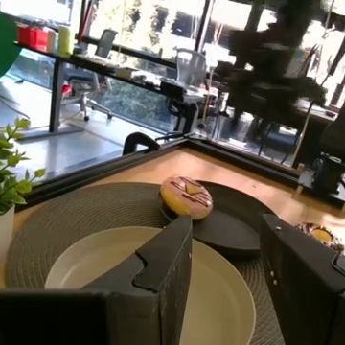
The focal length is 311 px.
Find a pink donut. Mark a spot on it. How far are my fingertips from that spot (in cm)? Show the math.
Where the fingertips would meet: at (229, 230), depth ≈ 11.0 cm
Pink donut: at (185, 196), depth ≈ 44.8 cm
Forward = object depth − fingertip depth = 44.8 − 11.0 = 33.8 cm
Right of the fingertips ≈ -3.2 cm
Down from the fingertips ≈ 1.0 cm
Straight-line distance = √(forward² + right² + down²) = √(33.8² + (-3.2)² + 1.0²) = 34.0 cm
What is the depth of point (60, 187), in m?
0.451
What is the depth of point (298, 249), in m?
0.077
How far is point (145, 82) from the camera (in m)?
2.175
